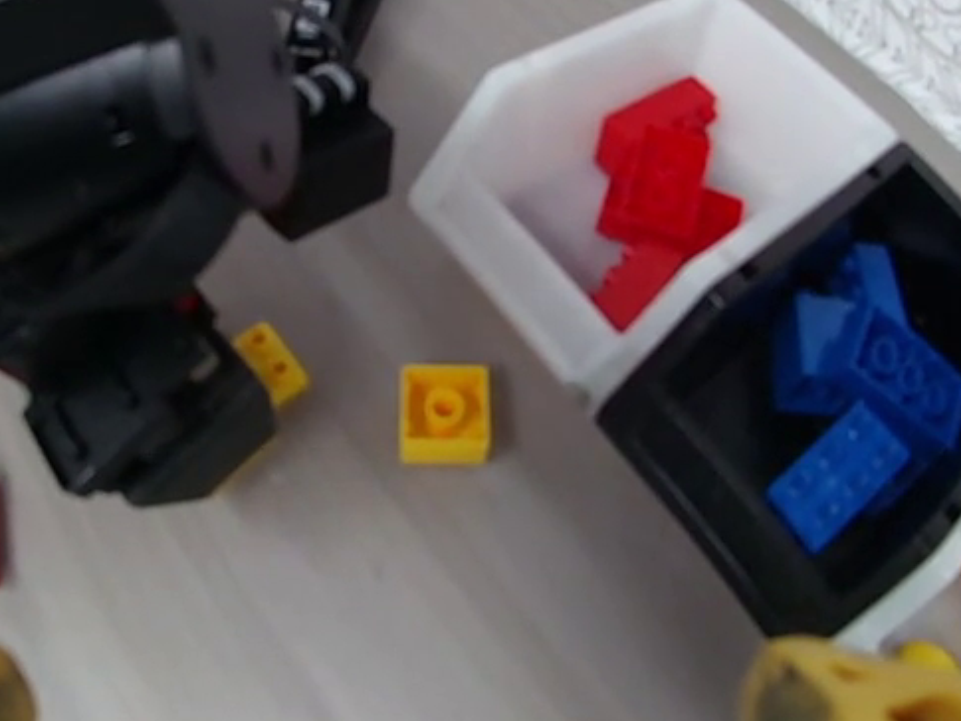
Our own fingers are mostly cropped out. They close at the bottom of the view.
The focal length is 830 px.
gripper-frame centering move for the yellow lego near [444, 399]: Right: 0.016 m / down: 0.091 m.
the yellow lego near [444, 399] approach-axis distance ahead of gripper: 0.201 m.
